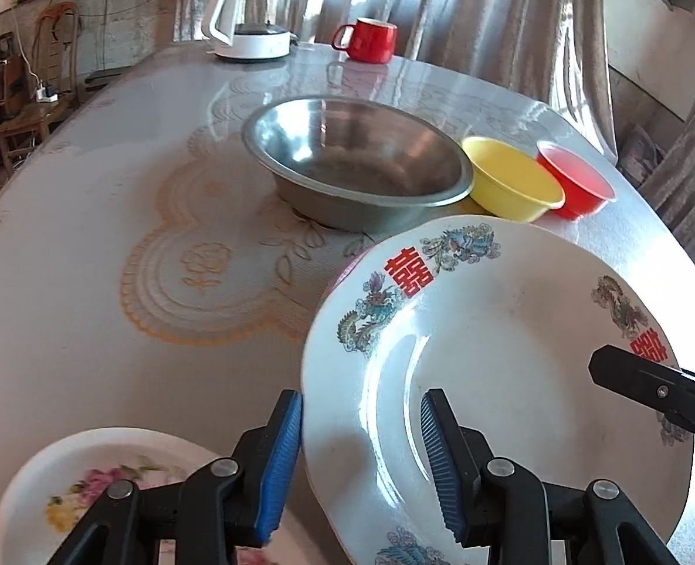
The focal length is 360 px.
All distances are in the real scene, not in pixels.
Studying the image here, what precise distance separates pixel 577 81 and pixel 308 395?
2.09m

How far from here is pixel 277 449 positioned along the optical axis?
8.1 cm

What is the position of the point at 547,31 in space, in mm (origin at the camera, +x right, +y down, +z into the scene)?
(941, -1237, 1227)

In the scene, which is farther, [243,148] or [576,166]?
[576,166]

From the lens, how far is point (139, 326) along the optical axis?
0.18 m

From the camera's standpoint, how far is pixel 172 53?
0.54 metres

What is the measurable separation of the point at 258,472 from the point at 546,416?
0.473ft

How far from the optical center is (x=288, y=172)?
0.20 meters

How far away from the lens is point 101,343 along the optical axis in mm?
166

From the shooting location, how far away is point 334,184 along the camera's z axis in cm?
29.1

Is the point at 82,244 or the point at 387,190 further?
the point at 387,190

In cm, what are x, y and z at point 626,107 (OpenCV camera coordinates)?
(196.7, -129.9, 176.9)

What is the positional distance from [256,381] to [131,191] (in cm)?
19.8

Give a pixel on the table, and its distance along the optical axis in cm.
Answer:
(73, 304), 17.6 cm

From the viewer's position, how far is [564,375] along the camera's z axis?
160 millimetres

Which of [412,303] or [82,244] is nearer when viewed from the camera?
[412,303]

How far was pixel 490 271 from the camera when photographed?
176 millimetres

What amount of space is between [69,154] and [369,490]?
406 mm
